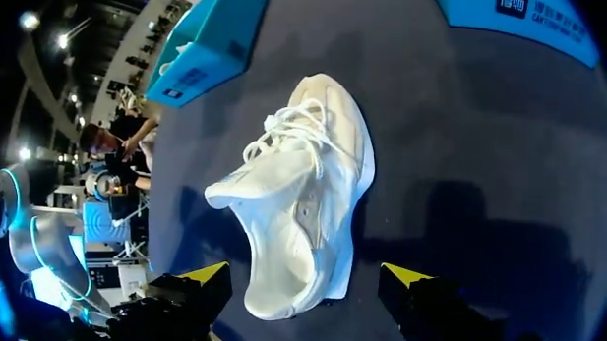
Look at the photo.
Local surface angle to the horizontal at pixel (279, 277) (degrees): 45°
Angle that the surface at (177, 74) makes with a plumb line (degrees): 1°
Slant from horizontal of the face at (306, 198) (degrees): 71°
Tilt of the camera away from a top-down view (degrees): 34°
